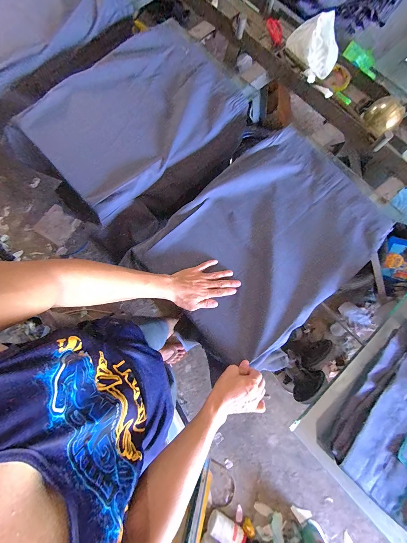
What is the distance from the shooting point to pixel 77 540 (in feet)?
0.675

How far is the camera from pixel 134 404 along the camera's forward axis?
402 mm

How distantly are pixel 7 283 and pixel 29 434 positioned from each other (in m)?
0.172

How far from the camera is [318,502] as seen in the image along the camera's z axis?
127.2cm

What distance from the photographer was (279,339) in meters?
0.536

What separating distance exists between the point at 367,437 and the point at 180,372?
1.047 m

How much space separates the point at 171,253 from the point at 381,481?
0.671 meters

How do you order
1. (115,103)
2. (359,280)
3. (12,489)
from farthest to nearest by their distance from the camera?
(359,280), (115,103), (12,489)

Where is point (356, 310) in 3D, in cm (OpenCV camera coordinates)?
(98.0, 24.9, 147.5)

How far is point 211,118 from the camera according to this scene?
715 millimetres

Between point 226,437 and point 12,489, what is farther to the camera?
point 226,437

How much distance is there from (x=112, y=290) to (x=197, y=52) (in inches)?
33.11

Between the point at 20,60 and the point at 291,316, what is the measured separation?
1.127m

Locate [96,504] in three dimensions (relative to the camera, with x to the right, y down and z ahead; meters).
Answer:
(-0.112, 0.245, 0.243)

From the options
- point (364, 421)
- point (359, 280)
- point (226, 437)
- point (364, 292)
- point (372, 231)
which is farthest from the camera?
point (364, 292)

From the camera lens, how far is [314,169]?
0.662 m

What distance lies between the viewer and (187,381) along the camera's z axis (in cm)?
136.3

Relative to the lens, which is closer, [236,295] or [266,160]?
[236,295]

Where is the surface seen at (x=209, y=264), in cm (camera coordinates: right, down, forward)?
(1.5, -1.7, 58.3)

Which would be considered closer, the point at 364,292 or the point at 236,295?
the point at 236,295

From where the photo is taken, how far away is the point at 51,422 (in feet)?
0.765

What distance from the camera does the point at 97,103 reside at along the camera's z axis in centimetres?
70.3

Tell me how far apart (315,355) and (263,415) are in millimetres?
446
